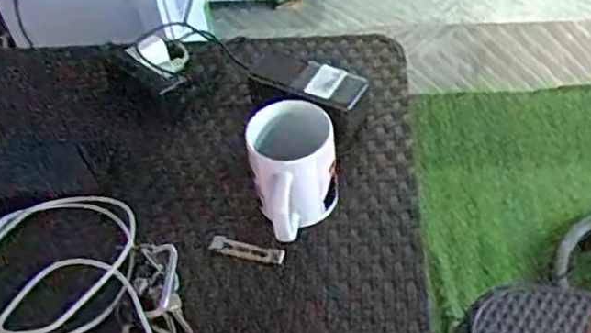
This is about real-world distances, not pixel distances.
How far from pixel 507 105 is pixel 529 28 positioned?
0.200 m

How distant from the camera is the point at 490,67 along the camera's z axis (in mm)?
1652

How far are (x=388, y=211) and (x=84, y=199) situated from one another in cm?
31.2

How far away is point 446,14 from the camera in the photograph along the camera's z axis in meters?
1.619

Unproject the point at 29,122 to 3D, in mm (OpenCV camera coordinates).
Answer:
(-284, -47, 710)

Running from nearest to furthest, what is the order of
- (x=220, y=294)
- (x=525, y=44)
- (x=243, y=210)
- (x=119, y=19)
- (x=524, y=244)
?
(x=220, y=294) → (x=243, y=210) → (x=119, y=19) → (x=524, y=244) → (x=525, y=44)

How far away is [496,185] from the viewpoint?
1.523 m

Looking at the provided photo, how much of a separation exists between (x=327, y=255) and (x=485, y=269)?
2.818 feet

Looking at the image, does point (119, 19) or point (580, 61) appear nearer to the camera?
point (119, 19)

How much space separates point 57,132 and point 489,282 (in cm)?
97.4

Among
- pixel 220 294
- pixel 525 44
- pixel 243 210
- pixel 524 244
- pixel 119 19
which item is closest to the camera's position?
pixel 220 294

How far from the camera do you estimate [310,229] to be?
25.34 inches

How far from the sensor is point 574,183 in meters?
1.519

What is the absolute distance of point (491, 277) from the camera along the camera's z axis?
1.378 m

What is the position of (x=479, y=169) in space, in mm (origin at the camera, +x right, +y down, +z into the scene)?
(434, 7, 1576)

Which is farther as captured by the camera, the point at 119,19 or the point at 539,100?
the point at 539,100

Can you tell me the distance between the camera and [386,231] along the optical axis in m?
0.645

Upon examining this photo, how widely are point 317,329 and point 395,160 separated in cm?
21.5

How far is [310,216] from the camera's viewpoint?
0.646 metres

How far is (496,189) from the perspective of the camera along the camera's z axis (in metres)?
1.516

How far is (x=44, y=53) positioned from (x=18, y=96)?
136 mm

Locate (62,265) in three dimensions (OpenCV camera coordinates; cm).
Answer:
(-22.0, 9.4, 62.8)

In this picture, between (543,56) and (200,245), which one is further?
(543,56)
